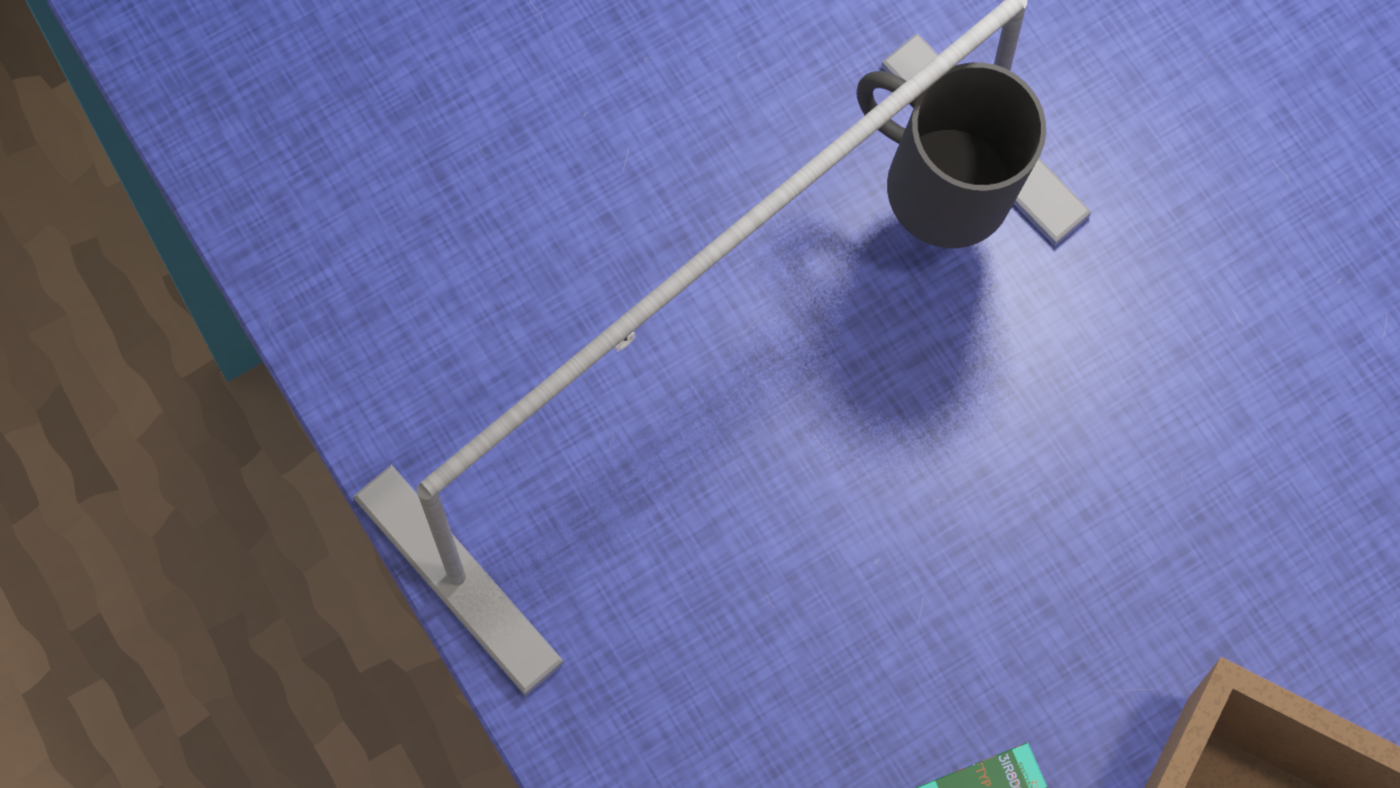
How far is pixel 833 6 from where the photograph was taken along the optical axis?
1.891 metres

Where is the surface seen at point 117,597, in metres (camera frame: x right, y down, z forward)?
(-0.523, 0.183, 2.671)

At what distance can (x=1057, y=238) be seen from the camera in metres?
1.834

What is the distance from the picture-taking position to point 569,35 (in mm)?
1886

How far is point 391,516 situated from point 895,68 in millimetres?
423

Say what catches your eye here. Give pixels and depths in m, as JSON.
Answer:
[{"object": "mug", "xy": [967, 144], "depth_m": 1.769}]

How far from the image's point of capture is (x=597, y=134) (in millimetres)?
1866

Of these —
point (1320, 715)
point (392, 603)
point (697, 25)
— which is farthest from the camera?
point (392, 603)

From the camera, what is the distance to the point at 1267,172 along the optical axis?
185.7 centimetres

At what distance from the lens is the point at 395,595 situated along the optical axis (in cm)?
267.1

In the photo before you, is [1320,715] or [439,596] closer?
[1320,715]

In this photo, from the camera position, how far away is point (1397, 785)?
165.2 centimetres

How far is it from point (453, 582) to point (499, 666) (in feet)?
0.188

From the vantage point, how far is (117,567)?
2.679m

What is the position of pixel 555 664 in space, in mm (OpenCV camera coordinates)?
(-85, 160, 1756)

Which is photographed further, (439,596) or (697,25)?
(697,25)

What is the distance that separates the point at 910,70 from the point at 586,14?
209 mm

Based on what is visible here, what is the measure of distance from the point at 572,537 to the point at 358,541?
3.038 ft
